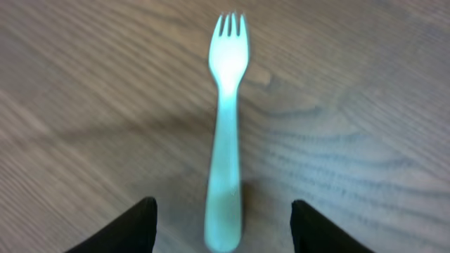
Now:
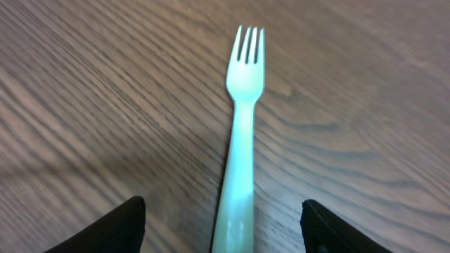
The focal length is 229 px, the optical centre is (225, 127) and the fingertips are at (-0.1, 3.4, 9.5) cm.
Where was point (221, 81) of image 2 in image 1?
[198, 79]
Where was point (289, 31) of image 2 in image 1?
[268, 9]
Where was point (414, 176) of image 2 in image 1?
[410, 153]
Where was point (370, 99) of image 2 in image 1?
[361, 72]
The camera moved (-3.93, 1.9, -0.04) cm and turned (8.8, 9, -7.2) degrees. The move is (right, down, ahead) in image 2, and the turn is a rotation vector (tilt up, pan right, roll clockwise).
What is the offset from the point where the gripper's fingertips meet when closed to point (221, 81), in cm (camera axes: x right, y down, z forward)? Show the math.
Match in image 1: (198, 79)
Lens distortion: small
Corrected for the turn = (198, 79) rotated by (-8.8, -9, 7.2) degrees = (166, 109)
Parallax in x = 166 - 221 = -55 px
Pixels from centre = 166 - 225 = -59 px
Depth = (focal length * move right - pixels from centre * move ahead) / parallax = (229 * (-3.93) - (-59) * (-0.04)) / (-55) = (-899.97 - 2.36) / (-55) = -902.33 / (-55) = 16.4 cm
Right of the camera = (x - centre x) * depth / focal length = (221 - 225) * 16.4 / 229 = -0.3 cm
Down from the camera = (y - centre y) * depth / focal length = (81 - 127) * 16.4 / 229 = -3.3 cm
From the fingertips = (right, down, depth) - fingertips = (-0.3, -3.3, 16.4) - (-0.1, 3.4, 9.5) = (-0.2, -6.7, 6.9) cm
Between the fingers? no
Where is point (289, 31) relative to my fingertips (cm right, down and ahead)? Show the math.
Match in image 1: (268, 9)
Lens distortion: small
Corrected for the turn = (268, 9) rotated by (-8.8, -9, 7.2) degrees = (241, 56)
Parallax in x = 241 - 289 = -48 px
Pixels from centre = 241 - 225 = 16 px
Depth = (focal length * move right - pixels from centre * move ahead) / parallax = (229 * (-3.93) - 16 * (-0.04)) / (-48) = (-899.97 - (-0.64)) / (-48) = -899.33 / (-48) = 18.7 cm
Right of the camera = (x - centre x) * depth / focal length = (289 - 225) * 18.7 / 229 = 5.2 cm
Down from the camera = (y - centre y) * depth / focal length = (31 - 127) * 18.7 / 229 = -7.8 cm
From the fingertips = (right, down, depth) - fingertips = (5.2, -7.8, 18.7) - (-0.1, 3.4, 9.5) = (5.3, -11.2, 9.2) cm
Between the fingers? no
